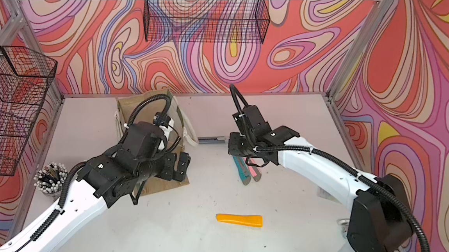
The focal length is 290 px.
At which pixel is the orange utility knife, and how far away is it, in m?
(244, 220), 0.881 m
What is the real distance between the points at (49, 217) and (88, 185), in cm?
7.4
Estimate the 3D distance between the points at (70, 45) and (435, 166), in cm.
120.0
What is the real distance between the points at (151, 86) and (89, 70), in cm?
26.2
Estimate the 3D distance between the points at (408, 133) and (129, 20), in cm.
95.1
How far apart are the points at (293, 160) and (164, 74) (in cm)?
73.2
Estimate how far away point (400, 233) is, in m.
0.469
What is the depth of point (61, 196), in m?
0.458
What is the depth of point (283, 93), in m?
1.271
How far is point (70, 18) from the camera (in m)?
0.994
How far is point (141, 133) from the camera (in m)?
0.524
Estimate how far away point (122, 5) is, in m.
0.966
